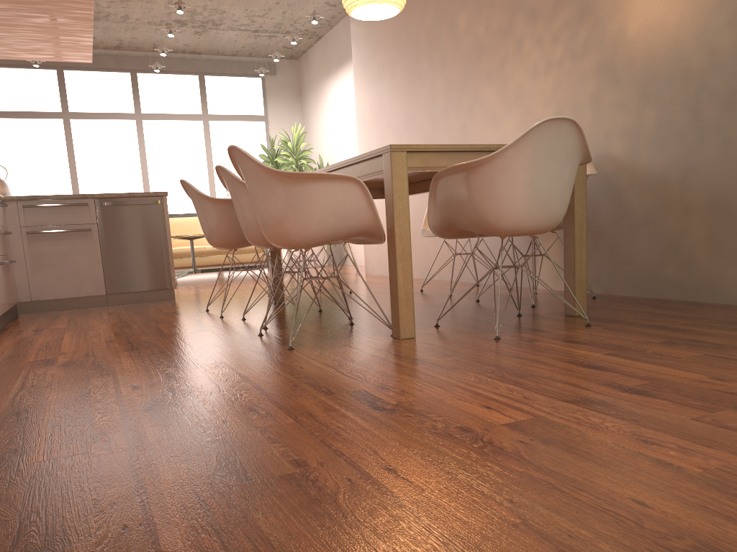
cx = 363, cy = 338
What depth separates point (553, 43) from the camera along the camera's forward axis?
13.4ft

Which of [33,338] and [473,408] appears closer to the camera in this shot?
[473,408]

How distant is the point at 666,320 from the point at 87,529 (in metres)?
2.55

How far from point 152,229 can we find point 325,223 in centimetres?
305

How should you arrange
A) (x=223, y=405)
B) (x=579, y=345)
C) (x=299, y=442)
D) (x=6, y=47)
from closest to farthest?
(x=299, y=442), (x=223, y=405), (x=579, y=345), (x=6, y=47)

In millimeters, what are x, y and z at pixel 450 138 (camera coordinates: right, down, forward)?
(726, -1675, 5333)

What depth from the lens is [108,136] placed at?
31.6ft

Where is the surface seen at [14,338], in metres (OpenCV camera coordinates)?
(-1.95, 0.00, 3.54)

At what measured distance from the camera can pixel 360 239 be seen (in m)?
2.96

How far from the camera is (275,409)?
68.3 inches

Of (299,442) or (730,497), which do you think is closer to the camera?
(730,497)

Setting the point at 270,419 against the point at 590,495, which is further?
the point at 270,419

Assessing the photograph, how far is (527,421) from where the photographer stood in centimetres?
149

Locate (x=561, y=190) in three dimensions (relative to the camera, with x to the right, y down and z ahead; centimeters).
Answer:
(81, -61, 262)

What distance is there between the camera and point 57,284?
5015 mm

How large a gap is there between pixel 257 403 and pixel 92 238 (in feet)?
12.7

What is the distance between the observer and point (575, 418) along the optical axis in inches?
58.8

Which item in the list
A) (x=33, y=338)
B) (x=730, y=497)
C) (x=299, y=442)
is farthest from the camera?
(x=33, y=338)

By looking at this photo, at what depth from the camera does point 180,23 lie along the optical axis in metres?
8.55

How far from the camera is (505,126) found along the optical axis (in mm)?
4634

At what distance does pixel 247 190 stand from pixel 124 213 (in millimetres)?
2317

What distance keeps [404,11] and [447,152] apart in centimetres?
375

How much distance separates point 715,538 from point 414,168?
2042mm
